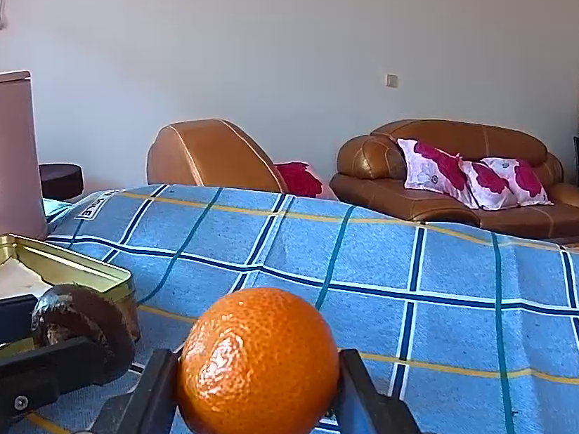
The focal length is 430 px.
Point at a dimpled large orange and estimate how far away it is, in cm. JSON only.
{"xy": [260, 369], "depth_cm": 9.5}
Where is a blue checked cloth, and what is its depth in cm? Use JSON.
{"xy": [518, 350], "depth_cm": 28.2}
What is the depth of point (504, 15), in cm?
272.2
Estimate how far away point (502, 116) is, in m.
2.990
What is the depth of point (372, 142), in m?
2.565
